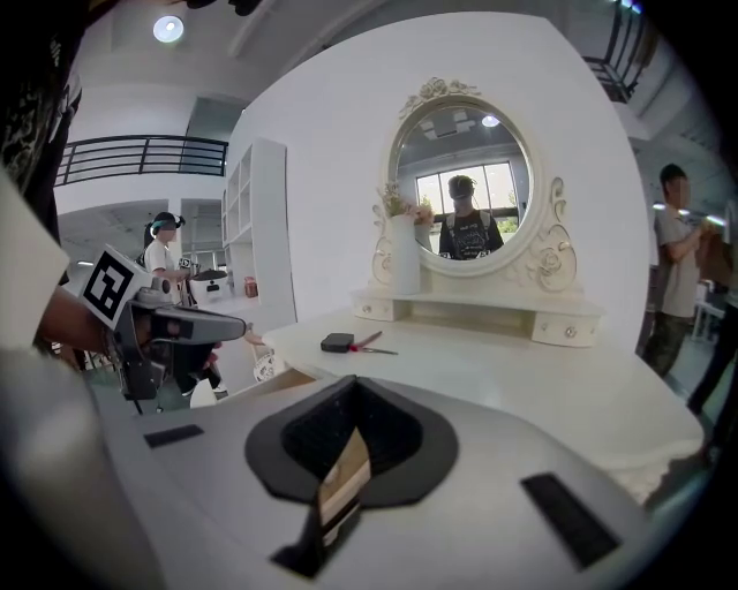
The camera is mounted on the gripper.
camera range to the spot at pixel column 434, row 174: 49.5 centimeters
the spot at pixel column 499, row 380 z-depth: 22.1 centimeters
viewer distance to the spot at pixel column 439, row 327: 47.0 centimeters
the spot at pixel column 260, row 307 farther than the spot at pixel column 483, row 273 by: 56.9 centimeters
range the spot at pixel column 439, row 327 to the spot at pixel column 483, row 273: 20.7 centimeters
